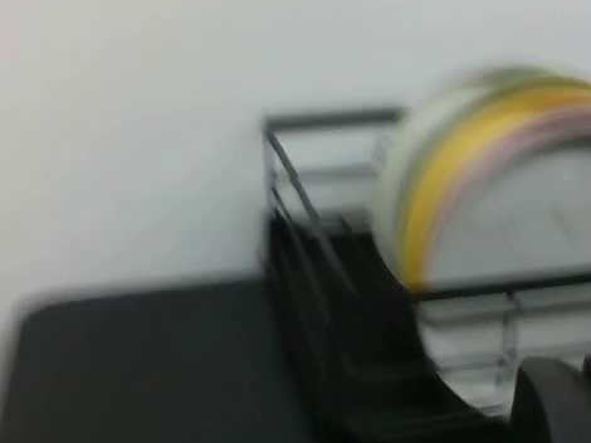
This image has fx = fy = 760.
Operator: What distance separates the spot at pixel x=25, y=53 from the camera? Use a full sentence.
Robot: Looking through the camera, the spot at pixel x=25, y=53 is about 621 millimeters away.
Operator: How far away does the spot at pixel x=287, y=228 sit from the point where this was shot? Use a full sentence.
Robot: Relative to the camera, the spot at pixel x=287, y=228 sits at a depth of 735 millimeters.
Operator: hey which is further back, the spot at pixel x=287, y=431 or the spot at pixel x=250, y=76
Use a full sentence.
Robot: Given the spot at pixel x=287, y=431 and the spot at pixel x=250, y=76, the farther one from the lens is the spot at pixel x=250, y=76.
